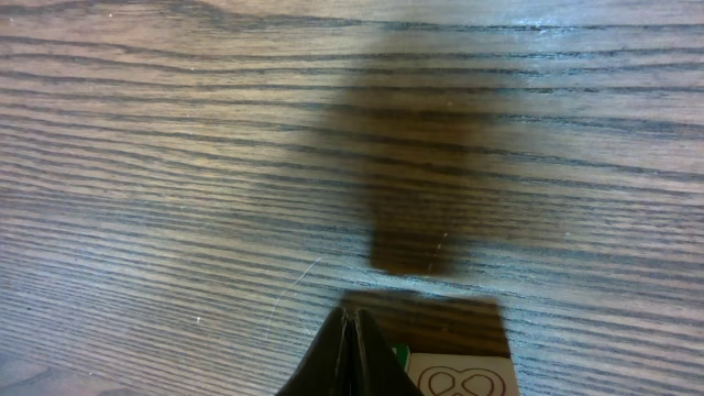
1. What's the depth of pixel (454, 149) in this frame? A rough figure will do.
About 96 mm.
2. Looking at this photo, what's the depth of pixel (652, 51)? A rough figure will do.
About 80 mm.
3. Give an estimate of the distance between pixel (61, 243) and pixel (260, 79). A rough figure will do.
About 117 mm.
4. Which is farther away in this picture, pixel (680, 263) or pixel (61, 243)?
Pixel (61, 243).
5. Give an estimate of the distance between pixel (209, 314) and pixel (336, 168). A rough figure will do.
About 78 mm.
